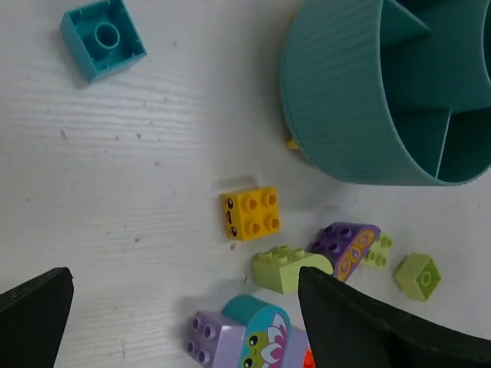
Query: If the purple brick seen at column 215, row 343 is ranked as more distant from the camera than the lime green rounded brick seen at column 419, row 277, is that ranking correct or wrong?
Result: wrong
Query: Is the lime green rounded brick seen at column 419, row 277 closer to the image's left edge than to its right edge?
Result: no
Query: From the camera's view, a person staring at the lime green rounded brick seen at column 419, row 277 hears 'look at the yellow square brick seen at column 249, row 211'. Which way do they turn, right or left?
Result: left
